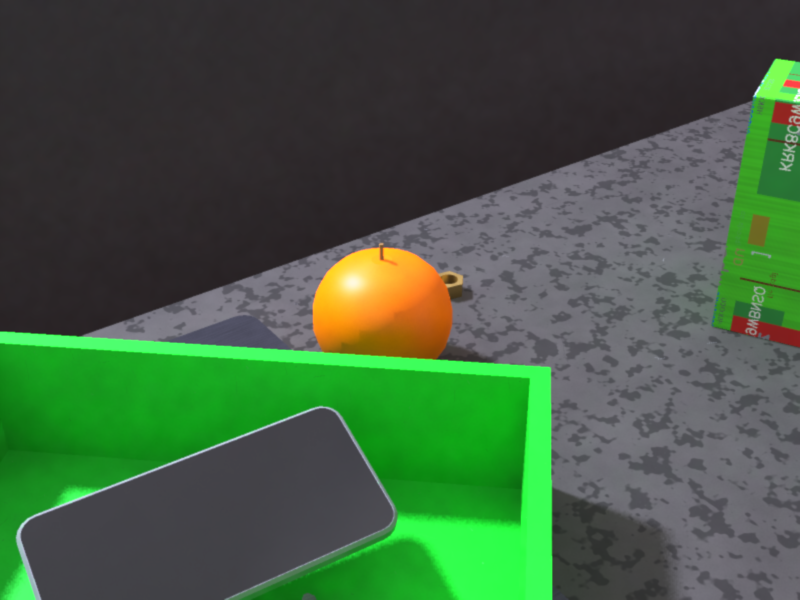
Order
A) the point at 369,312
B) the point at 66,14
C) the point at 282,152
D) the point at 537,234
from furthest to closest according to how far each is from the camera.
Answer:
1. the point at 282,152
2. the point at 66,14
3. the point at 537,234
4. the point at 369,312

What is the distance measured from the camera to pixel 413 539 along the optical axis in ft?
1.676

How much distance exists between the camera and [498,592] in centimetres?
48.2

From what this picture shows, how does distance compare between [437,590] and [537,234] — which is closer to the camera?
[437,590]

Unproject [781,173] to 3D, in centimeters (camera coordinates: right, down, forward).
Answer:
(22.3, -7.4, 60.6)

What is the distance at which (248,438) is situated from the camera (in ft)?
1.587

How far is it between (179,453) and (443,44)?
0.673m

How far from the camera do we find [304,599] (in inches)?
18.69

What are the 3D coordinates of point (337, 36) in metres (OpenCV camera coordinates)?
(-0.061, -0.259, 1.019)

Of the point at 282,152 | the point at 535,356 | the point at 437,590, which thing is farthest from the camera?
the point at 282,152

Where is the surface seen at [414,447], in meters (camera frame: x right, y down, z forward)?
(0.007, 0.076, 0.534)

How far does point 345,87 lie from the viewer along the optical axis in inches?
41.38

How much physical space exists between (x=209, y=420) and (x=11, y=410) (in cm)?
10.9

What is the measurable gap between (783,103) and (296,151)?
56.5 centimetres

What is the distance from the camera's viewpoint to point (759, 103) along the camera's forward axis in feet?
1.943

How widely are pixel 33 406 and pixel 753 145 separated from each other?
431 mm

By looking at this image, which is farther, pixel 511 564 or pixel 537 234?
pixel 537 234

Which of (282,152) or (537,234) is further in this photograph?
(282,152)

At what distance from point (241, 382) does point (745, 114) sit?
65.1cm

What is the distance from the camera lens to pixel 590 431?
586mm

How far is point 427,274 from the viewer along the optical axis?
598 mm

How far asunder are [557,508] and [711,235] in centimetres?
33.0

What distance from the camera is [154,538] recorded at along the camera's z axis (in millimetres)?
446
